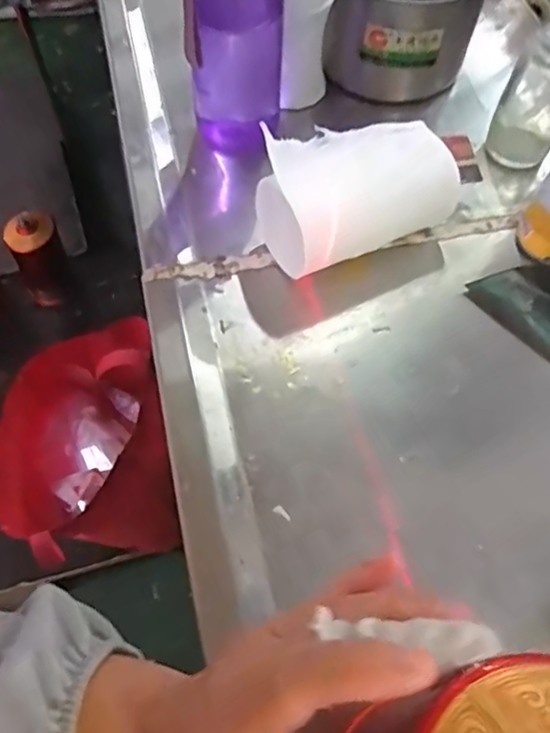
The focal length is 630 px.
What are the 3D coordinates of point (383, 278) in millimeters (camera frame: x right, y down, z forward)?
(80, -65, 496)

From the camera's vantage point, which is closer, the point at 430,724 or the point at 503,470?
the point at 430,724

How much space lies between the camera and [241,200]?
0.592 meters

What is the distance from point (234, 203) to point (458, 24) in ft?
0.757

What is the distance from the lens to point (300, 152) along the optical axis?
1.572ft

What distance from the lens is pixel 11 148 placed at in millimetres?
1513

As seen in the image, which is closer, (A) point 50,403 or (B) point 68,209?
(A) point 50,403

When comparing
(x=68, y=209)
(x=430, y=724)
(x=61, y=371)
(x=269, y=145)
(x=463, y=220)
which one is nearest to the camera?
(x=430, y=724)

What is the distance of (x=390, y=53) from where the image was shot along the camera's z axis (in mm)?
544

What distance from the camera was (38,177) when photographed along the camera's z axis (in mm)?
1549

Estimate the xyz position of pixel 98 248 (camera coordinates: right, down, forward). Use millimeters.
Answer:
(-360, -232, 1241)

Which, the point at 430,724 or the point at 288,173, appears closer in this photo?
the point at 430,724

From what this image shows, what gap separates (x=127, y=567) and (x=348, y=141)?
0.795 meters

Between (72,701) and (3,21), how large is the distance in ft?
6.478

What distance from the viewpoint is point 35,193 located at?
1.562 metres

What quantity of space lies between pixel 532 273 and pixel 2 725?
444 mm

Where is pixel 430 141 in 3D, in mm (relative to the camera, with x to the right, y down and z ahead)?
(104, -153, 456)

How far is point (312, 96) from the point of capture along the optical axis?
1.870 ft

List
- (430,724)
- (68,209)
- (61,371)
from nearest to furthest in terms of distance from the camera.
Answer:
(430,724), (61,371), (68,209)

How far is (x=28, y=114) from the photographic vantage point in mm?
1512

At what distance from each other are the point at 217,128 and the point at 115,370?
0.353 m

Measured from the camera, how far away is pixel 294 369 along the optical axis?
17.33 inches
